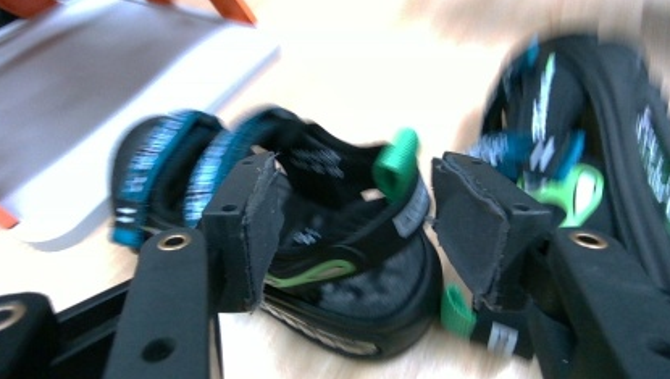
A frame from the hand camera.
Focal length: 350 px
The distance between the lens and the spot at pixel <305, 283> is 132 millimeters.
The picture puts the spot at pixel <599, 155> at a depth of 150 millimeters.
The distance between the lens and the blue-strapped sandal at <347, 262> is 125 millimeters.
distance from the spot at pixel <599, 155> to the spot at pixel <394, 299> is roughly 108 millimeters
